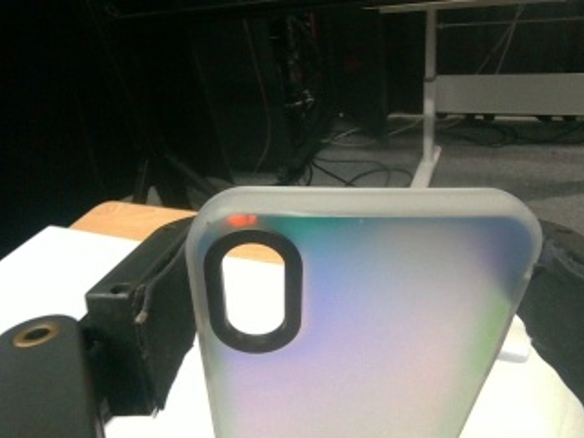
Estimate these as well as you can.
Estimate the distance from the camera to point 53,119.
4.2 feet
Could you estimate how far point 221,121 is from the camera?
5.1 feet
Relative to the frosted translucent phone case at 362,320, how far back does point 110,117 sit?
4.5 feet
Depth to point 559,154, please.
5.3 feet
How far from the camera would you say point 362,207 is?
0.2 feet
